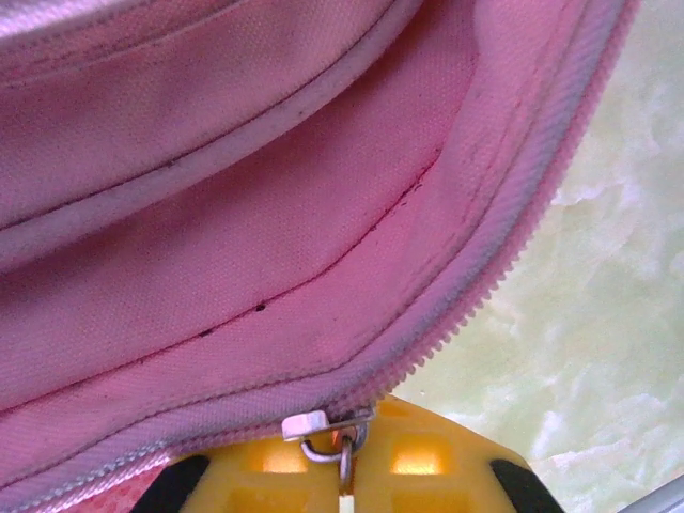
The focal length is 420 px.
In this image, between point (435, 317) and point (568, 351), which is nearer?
point (435, 317)

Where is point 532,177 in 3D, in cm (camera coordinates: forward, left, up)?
(7.9, -3.6, 1.5)

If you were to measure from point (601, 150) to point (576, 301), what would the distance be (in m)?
0.057

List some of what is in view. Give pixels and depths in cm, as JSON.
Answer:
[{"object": "green table", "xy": [599, 321], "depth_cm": 16.6}]

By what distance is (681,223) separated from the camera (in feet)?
0.519

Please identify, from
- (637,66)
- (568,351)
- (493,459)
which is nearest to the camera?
(493,459)

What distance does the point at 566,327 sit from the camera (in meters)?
0.164

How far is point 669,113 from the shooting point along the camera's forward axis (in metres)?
0.143

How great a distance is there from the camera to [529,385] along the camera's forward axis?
0.169 metres

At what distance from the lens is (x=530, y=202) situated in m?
0.079

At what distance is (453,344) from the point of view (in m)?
0.156

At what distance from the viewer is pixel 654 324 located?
0.172 metres

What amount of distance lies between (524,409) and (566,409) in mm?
21

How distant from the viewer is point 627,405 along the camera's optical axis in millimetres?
184

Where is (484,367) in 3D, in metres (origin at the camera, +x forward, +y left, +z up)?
(0.162, -0.055, -0.043)

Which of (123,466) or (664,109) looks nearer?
(123,466)

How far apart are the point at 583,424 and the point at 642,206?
9.7cm
